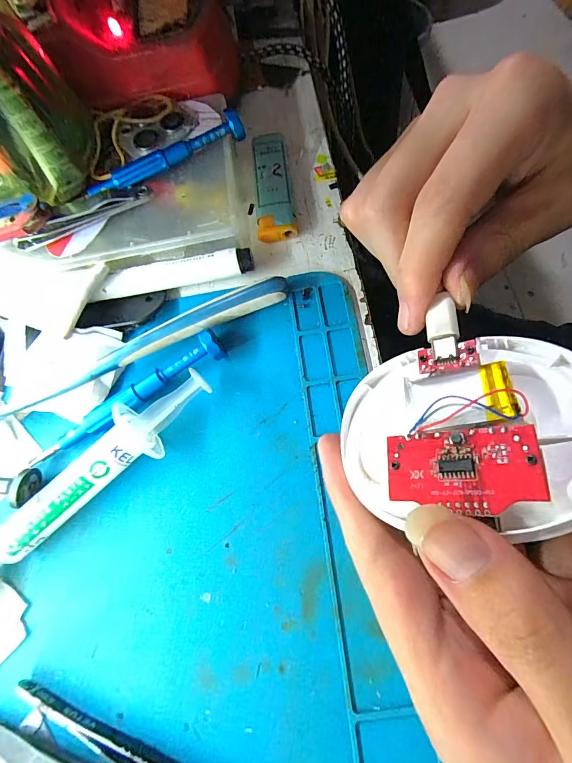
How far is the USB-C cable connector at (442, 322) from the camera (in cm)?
13.2
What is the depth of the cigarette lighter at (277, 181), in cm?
23.1
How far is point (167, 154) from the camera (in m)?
0.20
